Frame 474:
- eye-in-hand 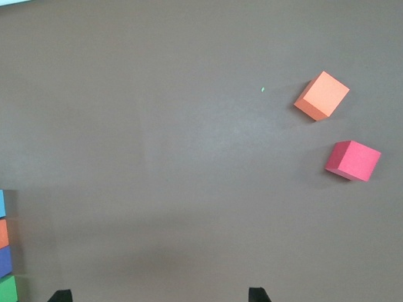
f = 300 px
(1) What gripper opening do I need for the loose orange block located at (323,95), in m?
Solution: 0.067 metres or so.
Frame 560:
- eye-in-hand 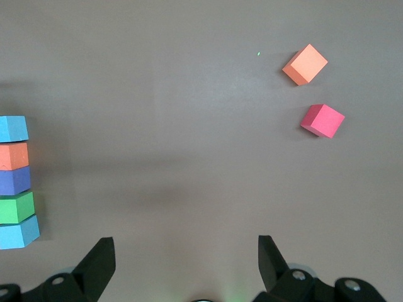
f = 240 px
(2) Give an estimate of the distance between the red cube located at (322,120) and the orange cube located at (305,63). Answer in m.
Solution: Straight line: 0.138 metres.
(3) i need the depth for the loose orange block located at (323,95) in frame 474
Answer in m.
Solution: It's about 0.549 metres away.
